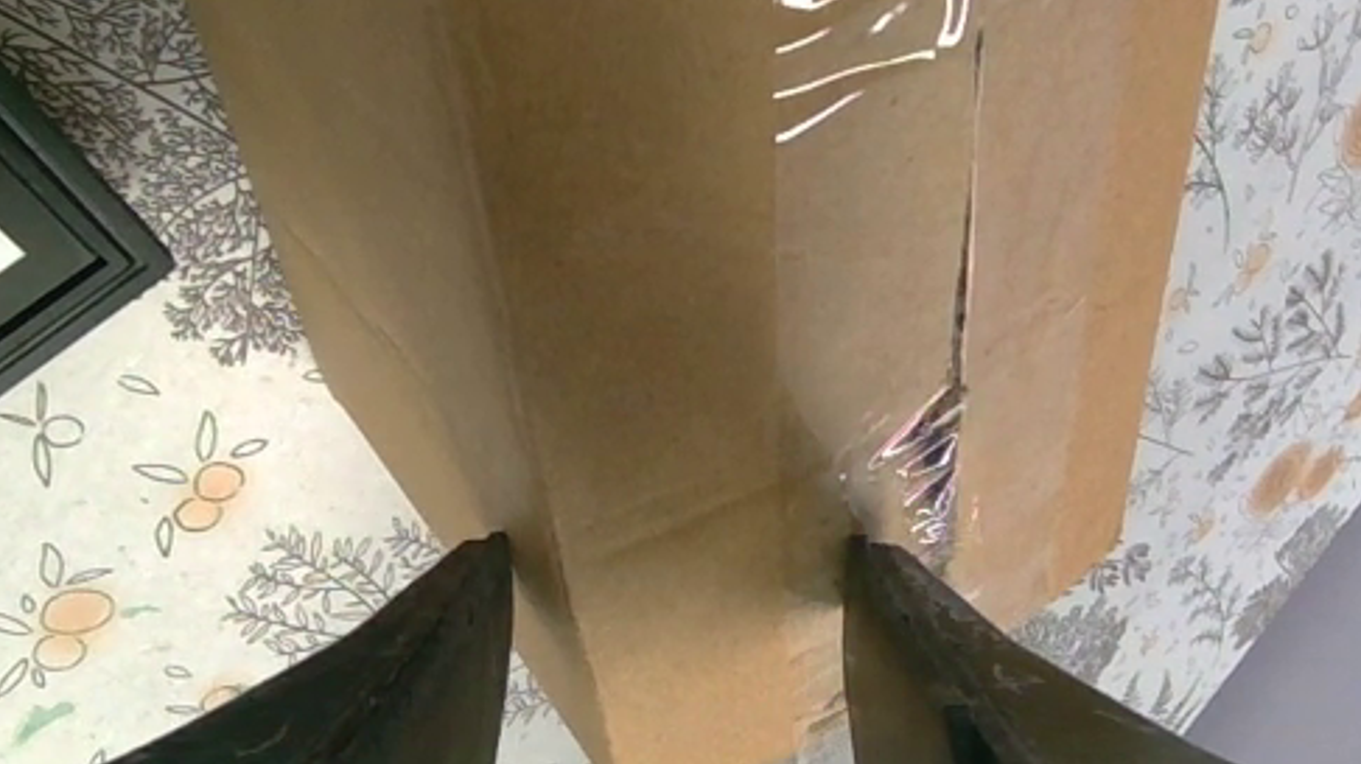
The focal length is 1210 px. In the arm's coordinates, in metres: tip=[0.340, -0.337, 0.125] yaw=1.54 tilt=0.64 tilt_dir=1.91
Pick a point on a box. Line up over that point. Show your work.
Box: pixel (704, 4)
Spot straight below the gripper: (687, 553)
Error right in the picture ≈ -0.004 m
Error up in the picture ≈ 0.072 m
Picture right, in the arm's axes = (cos(yaw), sin(yaw)) = (cos(1.54), sin(1.54)) = (0.031, 1.000)
Picture up, in the arm's axes = (-sin(yaw), cos(yaw)) = (-1.000, 0.031)
Move = error right * picture right + error up * picture up = -0.004 * (0.031, 1.000) + 0.072 * (-1.000, 0.031) = (-0.072, -0.002) m
Target = tip + move = (0.340, -0.337) + (-0.072, -0.002) = (0.268, -0.339) m
Length of the move = sqrt((-0.072)^2 + (-0.002)^2) = 0.072 m
Lined up before moving (within 0.02 m)? 0.072 >= 0.02, so no
